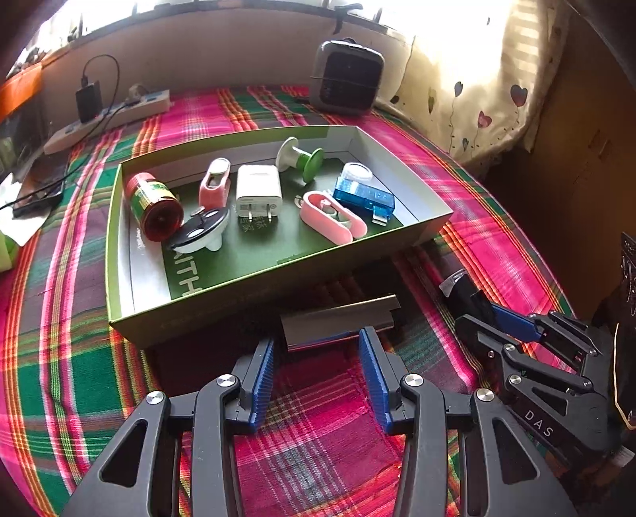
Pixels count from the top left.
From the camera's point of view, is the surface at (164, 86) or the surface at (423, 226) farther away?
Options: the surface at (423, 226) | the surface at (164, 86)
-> the surface at (164, 86)
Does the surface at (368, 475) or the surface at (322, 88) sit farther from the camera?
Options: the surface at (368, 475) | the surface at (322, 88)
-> the surface at (322, 88)
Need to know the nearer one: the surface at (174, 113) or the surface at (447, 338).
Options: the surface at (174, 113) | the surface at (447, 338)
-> the surface at (447, 338)
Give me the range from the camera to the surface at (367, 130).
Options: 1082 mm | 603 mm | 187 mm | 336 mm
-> 336 mm
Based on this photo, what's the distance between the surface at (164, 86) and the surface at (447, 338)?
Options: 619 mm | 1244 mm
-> 619 mm
